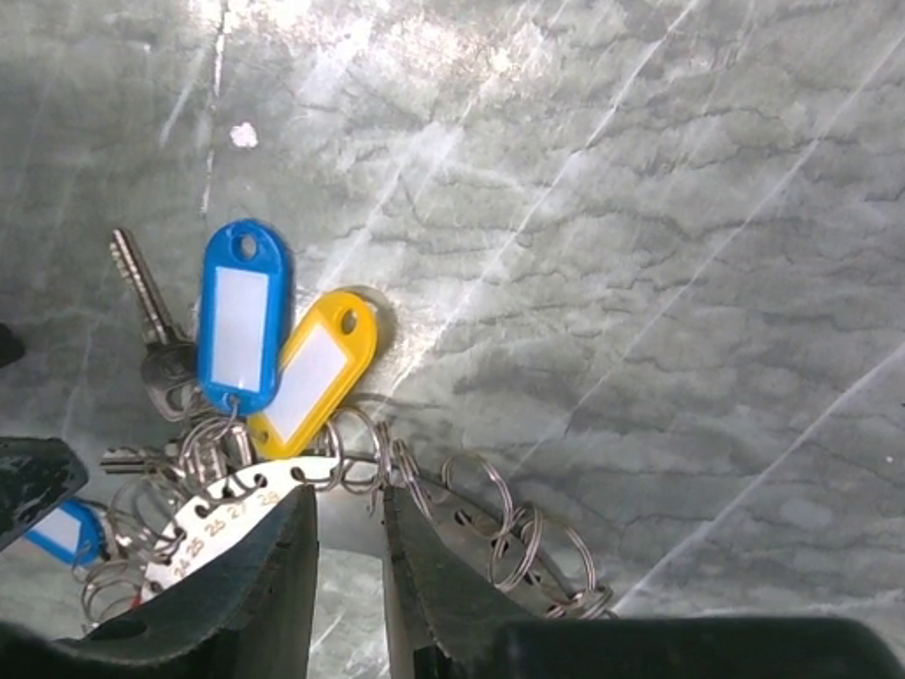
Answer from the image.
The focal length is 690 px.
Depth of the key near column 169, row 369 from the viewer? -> Approximately 0.187 meters.
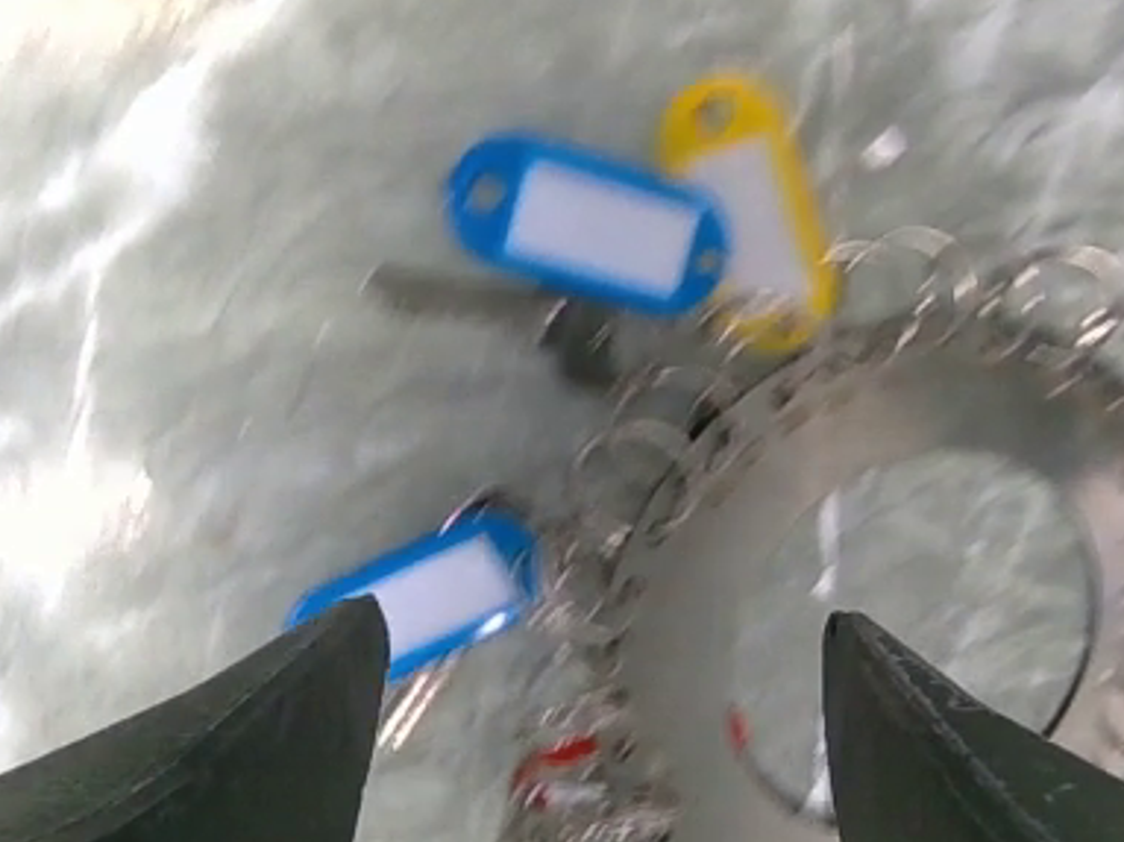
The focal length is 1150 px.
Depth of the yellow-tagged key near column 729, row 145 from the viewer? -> Approximately 0.198 meters.
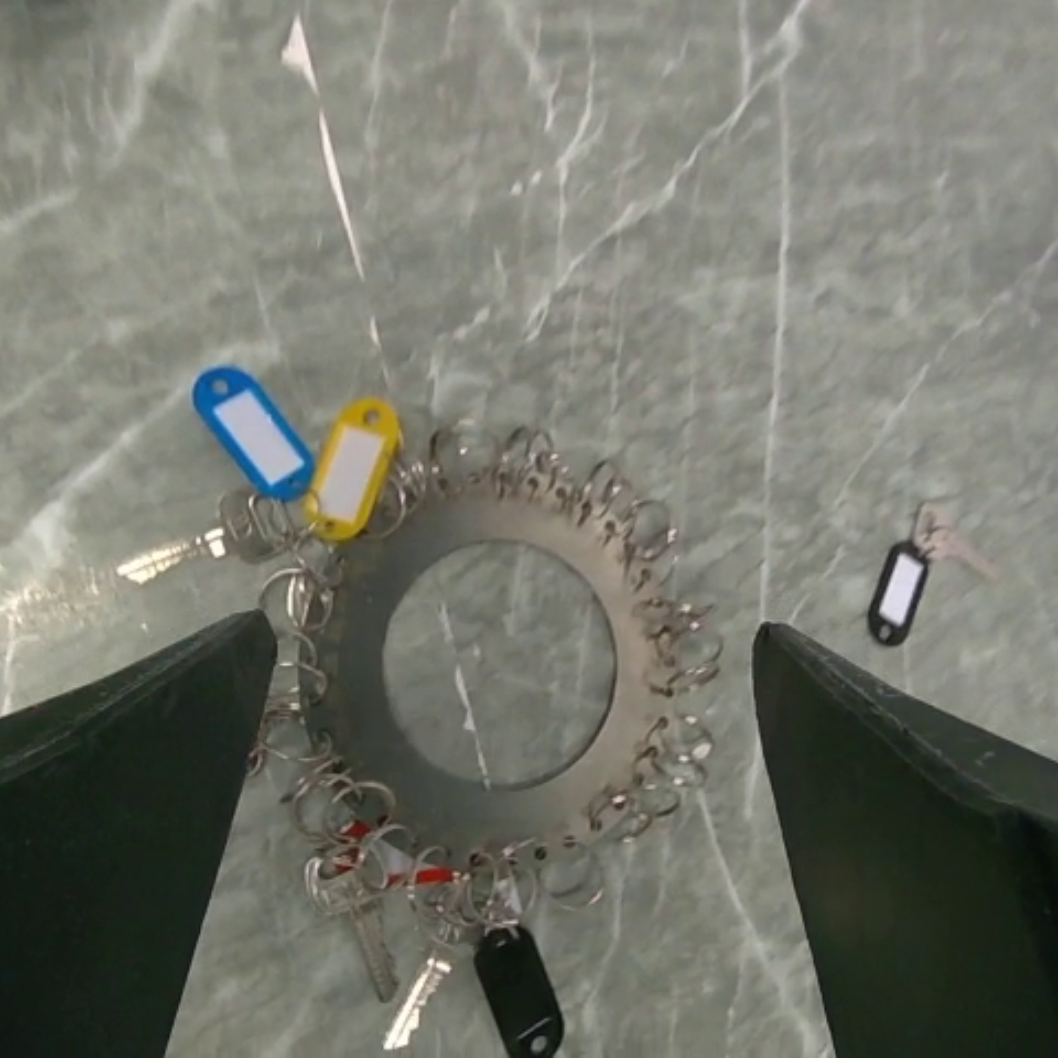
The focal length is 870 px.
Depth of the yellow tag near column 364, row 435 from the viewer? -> Approximately 0.287 meters.
